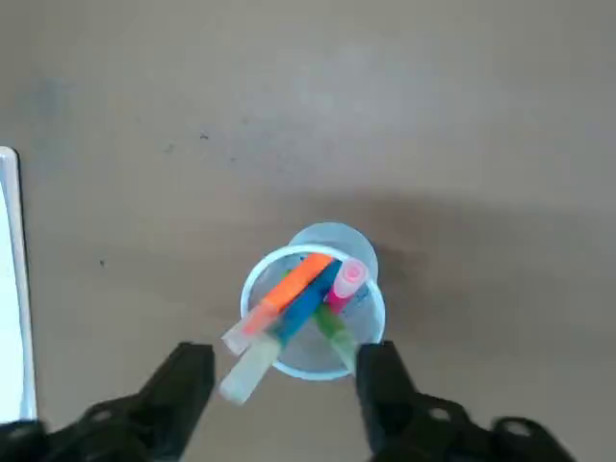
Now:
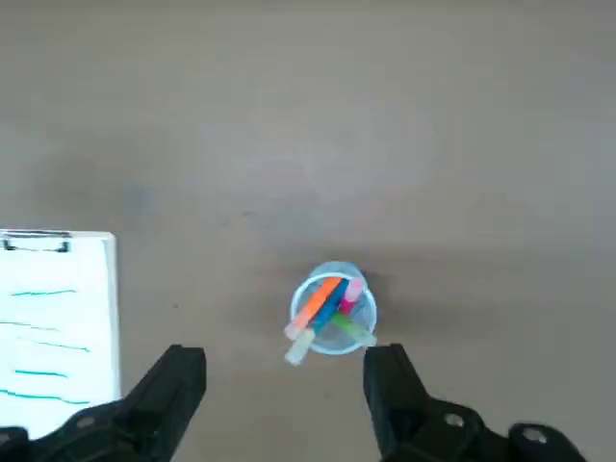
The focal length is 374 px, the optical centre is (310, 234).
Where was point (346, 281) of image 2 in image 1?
[339, 263]
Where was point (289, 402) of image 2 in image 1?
[250, 413]
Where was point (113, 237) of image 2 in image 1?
[13, 155]
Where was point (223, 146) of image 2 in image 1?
[171, 22]
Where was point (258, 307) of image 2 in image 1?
[214, 279]
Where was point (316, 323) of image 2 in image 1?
[283, 329]
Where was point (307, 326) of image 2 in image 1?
[265, 333]
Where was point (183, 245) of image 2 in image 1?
[110, 178]
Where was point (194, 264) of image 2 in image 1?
[126, 207]
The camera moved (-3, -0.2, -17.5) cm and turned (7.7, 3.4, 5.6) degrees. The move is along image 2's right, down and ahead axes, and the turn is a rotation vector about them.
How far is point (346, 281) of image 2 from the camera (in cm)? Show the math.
Match in image 1: (339, 263)
Lens distortion: small
With the camera's turn undone = (339, 263) rotated by (-7.7, -3.4, -5.6) degrees = (322, 312)
Disparity in y = 312 - 281 = 31 px
Pixels from centre = 312 - 234 = 78 px
Depth = (focal length × move down - pixels from centre × move ahead) / disparity = (374 × (-0.2) - 78 × (-17.5)) / 31 = (-74.8 - (-1365)) / 31 = 1290.2 / 31 = 41.6 cm
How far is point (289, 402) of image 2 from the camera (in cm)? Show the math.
Match in image 1: (250, 413)
Lens distortion: small
With the camera's turn undone = (250, 413) rotated by (-7.7, -3.4, -5.6) degrees = (243, 489)
Disparity in y = 489 - 402 = 87 px
Pixels from centre = 489 - 234 = 255 px
Depth = (focal length × move down - pixels from centre × move ahead) / disparity = (374 × (-0.2) - 255 × (-17.5)) / 87 = (-74.8 - (-4462.5)) / 87 = 4387.7 / 87 = 50.4 cm
